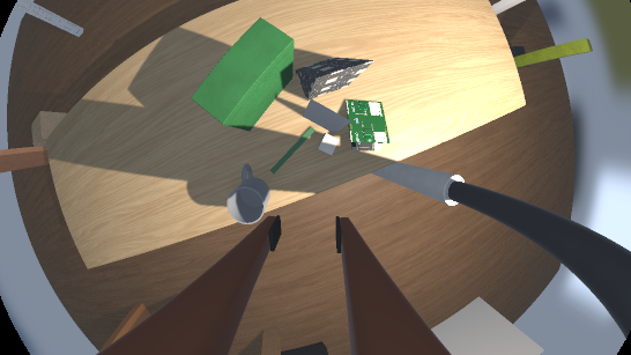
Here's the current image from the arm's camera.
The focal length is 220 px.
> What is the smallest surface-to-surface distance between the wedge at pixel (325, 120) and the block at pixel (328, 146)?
1 centimetre
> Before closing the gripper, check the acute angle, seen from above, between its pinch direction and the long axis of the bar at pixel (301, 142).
46 degrees
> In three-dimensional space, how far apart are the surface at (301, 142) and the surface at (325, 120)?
8 centimetres
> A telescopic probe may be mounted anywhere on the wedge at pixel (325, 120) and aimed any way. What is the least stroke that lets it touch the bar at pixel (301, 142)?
1 centimetre
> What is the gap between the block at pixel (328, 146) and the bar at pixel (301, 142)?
2 centimetres
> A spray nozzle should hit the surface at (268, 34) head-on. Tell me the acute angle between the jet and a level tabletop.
90 degrees
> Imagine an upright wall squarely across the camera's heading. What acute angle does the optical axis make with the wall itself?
11 degrees
